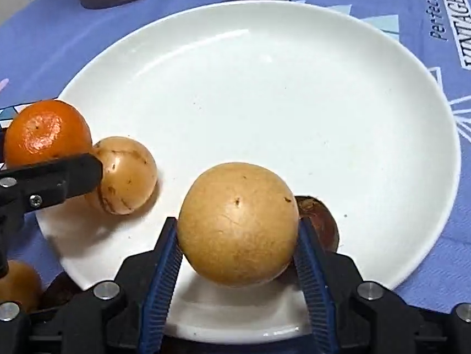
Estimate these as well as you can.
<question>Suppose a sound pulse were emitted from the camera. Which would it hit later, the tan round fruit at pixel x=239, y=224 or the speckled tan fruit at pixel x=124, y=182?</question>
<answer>the speckled tan fruit</answer>
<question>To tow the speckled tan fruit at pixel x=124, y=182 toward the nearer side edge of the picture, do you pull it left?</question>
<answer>yes</answer>
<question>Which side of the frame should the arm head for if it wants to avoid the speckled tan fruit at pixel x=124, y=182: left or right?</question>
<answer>right</answer>
